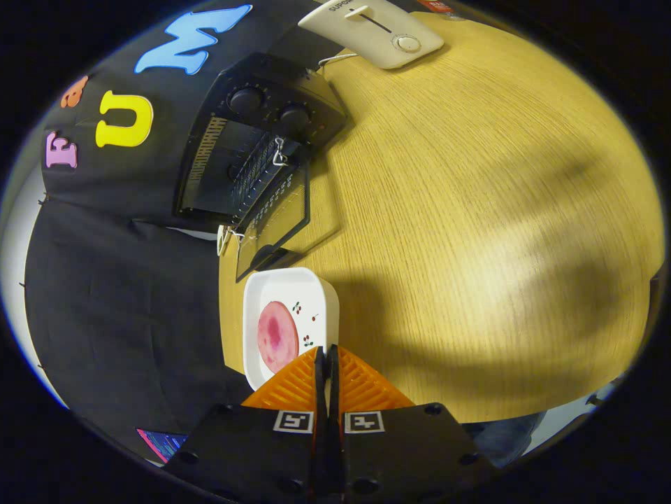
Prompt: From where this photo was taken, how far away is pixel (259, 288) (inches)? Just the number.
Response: 9.5

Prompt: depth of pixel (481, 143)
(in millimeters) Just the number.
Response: 130

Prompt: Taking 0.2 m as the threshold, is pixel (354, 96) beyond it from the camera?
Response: yes

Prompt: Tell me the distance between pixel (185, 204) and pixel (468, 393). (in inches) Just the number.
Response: 20.2

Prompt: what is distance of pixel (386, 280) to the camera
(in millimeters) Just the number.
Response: 199

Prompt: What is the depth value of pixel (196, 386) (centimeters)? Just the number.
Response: 58.4

